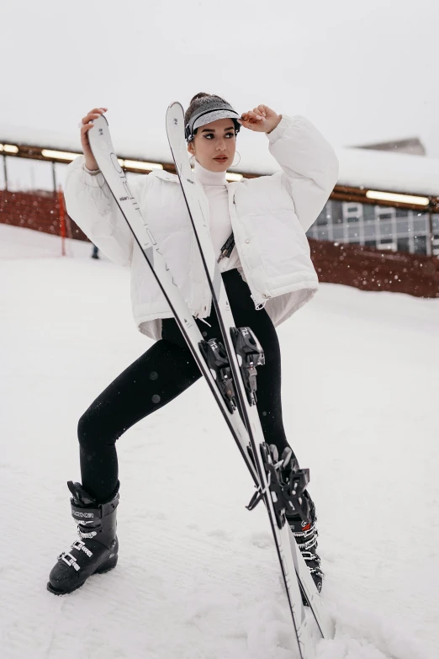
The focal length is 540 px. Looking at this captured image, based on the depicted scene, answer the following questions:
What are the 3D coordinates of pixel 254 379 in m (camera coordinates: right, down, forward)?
(0.10, 0.15, 1.60)

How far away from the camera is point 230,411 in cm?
165

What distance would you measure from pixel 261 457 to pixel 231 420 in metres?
0.15

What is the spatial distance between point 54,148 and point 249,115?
10458mm

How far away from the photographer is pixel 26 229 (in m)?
12.0

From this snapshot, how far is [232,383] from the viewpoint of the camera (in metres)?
1.63

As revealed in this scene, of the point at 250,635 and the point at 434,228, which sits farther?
the point at 434,228

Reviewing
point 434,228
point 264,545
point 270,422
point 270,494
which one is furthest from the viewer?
point 434,228

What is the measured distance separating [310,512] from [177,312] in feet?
2.73

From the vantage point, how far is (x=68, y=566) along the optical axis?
1922 millimetres

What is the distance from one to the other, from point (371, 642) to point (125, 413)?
104 centimetres

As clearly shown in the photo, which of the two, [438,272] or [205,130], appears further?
[438,272]

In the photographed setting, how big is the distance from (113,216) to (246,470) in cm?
183

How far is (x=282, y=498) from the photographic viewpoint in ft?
5.00

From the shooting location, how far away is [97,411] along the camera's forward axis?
72.0 inches

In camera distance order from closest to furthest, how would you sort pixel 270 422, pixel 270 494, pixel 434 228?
pixel 270 494, pixel 270 422, pixel 434 228

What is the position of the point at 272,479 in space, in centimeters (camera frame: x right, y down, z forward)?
(15, 43, 154)

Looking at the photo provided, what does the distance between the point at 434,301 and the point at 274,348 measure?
8155 mm

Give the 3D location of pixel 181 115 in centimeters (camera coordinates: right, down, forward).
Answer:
(-13, -74, 187)

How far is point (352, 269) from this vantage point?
396 inches

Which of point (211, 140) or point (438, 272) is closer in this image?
point (211, 140)

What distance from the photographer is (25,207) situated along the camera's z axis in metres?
12.0

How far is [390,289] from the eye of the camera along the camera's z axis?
980cm
